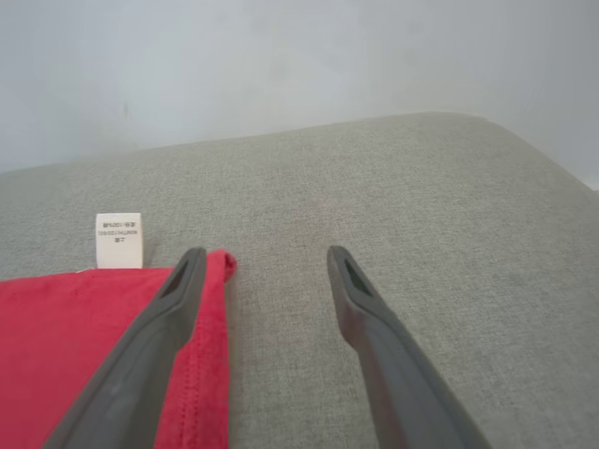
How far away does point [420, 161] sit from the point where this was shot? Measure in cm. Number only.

25.9

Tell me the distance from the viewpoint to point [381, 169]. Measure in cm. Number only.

25.0

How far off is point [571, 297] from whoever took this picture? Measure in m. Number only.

0.161

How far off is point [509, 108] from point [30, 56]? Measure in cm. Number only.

68.8

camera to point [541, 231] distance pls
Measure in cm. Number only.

19.7

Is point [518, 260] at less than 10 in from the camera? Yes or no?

yes

